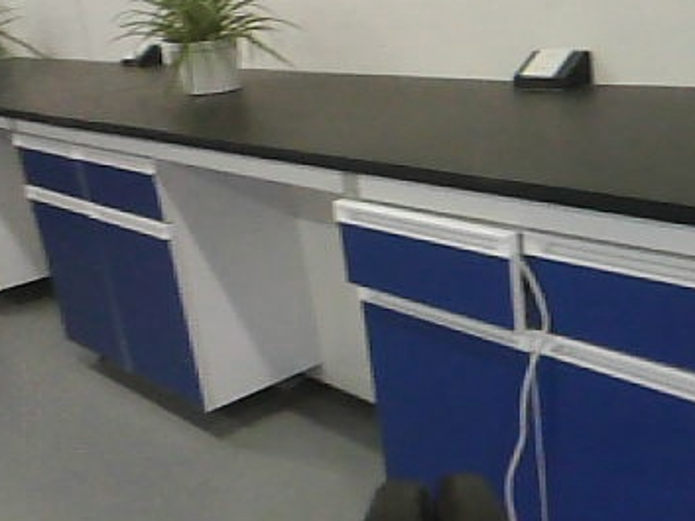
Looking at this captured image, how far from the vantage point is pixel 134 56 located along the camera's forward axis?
340.7cm

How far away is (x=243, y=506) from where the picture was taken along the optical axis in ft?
6.700

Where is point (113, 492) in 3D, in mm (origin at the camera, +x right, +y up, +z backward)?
(-515, -515, -2183)

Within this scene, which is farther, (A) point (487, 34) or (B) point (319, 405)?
(B) point (319, 405)

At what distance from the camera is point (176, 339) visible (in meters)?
2.333

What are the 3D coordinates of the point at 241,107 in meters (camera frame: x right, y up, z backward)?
(-0.235, 0.343, -2.218)

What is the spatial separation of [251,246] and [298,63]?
63.5 cm

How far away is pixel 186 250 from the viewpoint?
220.2 cm

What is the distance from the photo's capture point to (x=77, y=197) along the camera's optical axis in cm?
249.8

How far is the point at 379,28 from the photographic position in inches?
93.83

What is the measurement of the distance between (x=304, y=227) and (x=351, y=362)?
0.359 m

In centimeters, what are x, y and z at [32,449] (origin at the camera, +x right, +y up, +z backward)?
(-76.4, -46.3, -243.6)

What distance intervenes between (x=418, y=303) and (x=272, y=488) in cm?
78.4

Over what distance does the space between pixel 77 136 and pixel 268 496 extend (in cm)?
96.0

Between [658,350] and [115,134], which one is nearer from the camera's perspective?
[658,350]

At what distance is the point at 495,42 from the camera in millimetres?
2114

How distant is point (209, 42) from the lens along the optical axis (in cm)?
242.0

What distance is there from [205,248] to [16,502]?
0.696 m

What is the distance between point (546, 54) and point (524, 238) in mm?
839

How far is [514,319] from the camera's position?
52.49 inches

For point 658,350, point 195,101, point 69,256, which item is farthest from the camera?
point 69,256

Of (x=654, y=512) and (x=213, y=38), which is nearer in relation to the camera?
(x=654, y=512)

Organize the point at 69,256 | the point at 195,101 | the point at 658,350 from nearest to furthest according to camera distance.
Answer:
the point at 658,350 < the point at 195,101 < the point at 69,256
